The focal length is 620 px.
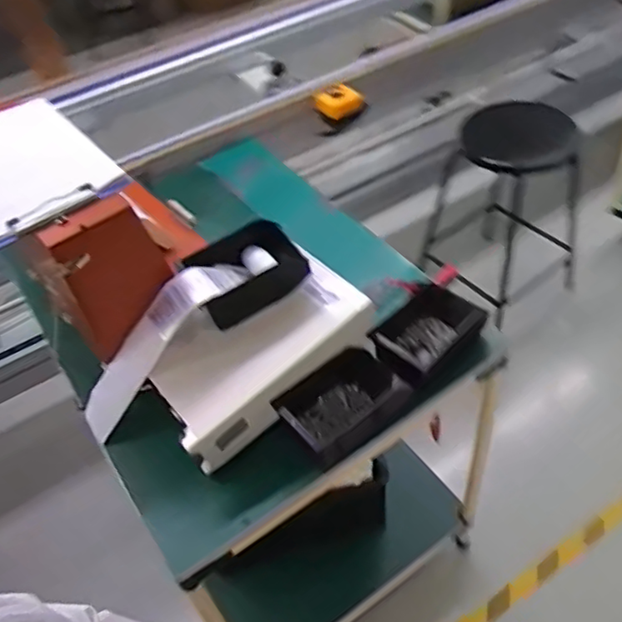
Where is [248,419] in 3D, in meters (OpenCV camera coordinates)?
(-0.084, 0.146, 0.835)

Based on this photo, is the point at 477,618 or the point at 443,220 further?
the point at 443,220

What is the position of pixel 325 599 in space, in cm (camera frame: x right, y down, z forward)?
(3.3, 64.7, 140.1)

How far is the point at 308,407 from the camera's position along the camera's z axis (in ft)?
2.946

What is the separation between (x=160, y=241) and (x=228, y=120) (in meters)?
0.466

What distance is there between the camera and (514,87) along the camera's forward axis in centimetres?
250.7

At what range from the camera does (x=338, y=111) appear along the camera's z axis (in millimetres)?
1461

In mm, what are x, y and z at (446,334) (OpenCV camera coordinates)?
(211, 37, 972)

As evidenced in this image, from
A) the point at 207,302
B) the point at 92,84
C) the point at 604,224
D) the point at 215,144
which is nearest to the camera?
the point at 207,302

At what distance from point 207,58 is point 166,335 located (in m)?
1.123

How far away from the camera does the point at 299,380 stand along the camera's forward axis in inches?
33.80

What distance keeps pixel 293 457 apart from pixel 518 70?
2119 millimetres

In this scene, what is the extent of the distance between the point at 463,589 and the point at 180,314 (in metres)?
0.998

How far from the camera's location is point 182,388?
2.824 ft

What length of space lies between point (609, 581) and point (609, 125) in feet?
5.139

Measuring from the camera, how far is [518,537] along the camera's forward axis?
2.252 metres

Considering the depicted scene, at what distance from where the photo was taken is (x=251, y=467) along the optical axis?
2.883 feet

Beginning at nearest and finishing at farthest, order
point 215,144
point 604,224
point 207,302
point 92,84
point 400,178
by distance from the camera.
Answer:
point 207,302, point 215,144, point 92,84, point 400,178, point 604,224

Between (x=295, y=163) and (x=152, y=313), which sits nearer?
(x=152, y=313)

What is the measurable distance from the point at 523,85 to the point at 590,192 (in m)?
0.566

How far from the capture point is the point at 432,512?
4.602 feet

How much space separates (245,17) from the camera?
5.728 ft
